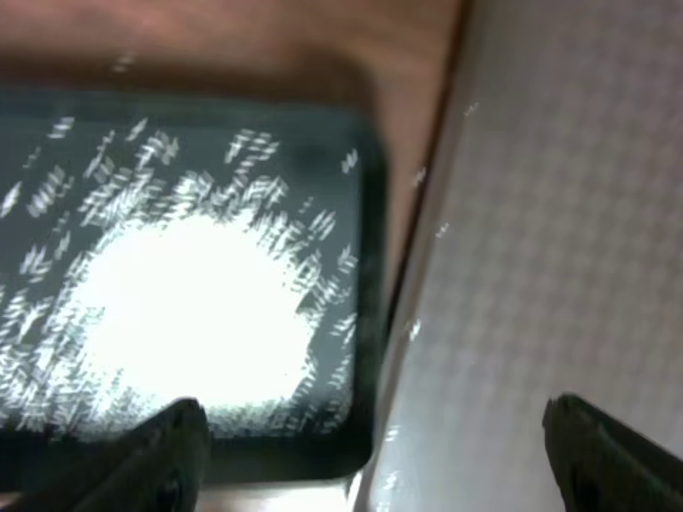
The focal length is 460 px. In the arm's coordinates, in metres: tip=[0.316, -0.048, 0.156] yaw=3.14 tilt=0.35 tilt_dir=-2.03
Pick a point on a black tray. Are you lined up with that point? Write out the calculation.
Black tray: at (2, 135)
Where the gripper would land: (326, 275)
Offset right in the image ≈ -0.156 m
Offset up in the image ≈ 0.071 m
Image right, in the arm's axes = (cos(yaw), sin(yaw)) = (cos(3.14), sin(3.14)) = (-1.000, 0.002)
Image up, in the arm's axes = (-sin(yaw), cos(yaw)) = (-0.002, -1.000)
Move = offset right × image right + offset up × image up = -0.156 × (-1.000, 0.002) + 0.071 × (-0.002, -1.000) = (0.156, -0.071) m
Goal = tip + move = (0.316, -0.048) + (0.156, -0.071) = (0.472, -0.119) m
Distance to move = √(0.156² + (-0.071)²) = 0.171 m
Lined up (within 0.02 m)? 0.171 ≥ 0.02, so no
